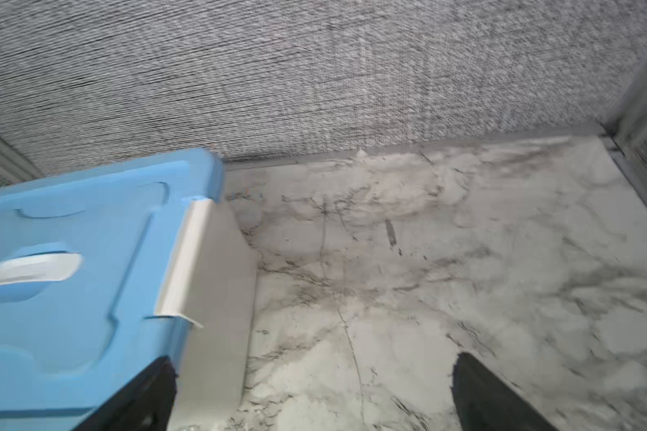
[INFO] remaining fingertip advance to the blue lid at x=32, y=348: 7 centimeters
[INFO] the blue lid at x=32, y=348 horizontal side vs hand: left
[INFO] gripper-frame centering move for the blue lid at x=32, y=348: left by 19 centimeters, down by 8 centimeters
